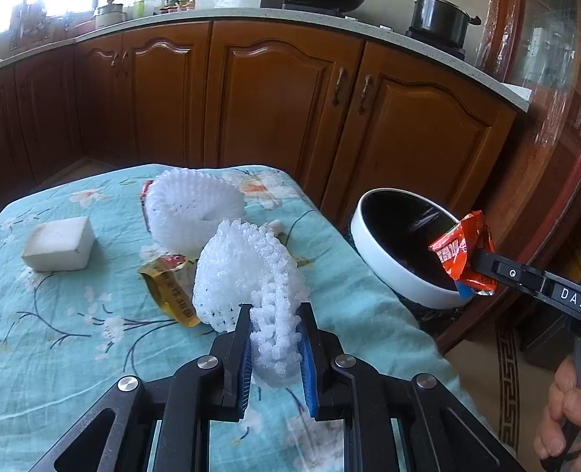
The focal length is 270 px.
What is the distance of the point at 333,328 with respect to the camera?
0.216 m

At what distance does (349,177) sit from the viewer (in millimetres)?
770

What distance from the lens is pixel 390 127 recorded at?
25.06 inches

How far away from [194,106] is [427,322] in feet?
2.931

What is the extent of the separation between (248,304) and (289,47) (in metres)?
0.716

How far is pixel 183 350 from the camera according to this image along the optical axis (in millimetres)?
177

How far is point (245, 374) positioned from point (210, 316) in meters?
0.065

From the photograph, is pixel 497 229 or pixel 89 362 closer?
pixel 89 362

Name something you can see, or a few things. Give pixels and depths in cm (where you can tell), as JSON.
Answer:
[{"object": "pot", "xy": [439, 13]}, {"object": "white trash bin", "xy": [396, 276], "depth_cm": 25.7}, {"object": "small red box", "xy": [144, 195]}, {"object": "white foam net", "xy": [246, 276]}, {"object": "yellow wrapper", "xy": [169, 285], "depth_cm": 18.8}, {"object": "red wrapper", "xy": [463, 250], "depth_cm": 16.1}]

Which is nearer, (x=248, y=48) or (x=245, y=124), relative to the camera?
(x=248, y=48)

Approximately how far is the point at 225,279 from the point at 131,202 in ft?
0.784

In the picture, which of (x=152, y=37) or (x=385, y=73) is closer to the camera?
(x=385, y=73)

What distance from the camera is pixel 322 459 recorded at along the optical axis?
0.430ft

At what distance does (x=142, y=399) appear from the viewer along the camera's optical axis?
54 mm

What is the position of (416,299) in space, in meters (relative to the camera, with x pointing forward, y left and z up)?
(0.256, -0.135, -0.067)

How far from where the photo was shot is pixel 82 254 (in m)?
0.195

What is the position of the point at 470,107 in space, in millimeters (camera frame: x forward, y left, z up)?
(513, -470, 334)

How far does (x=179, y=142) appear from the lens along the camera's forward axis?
2.953ft
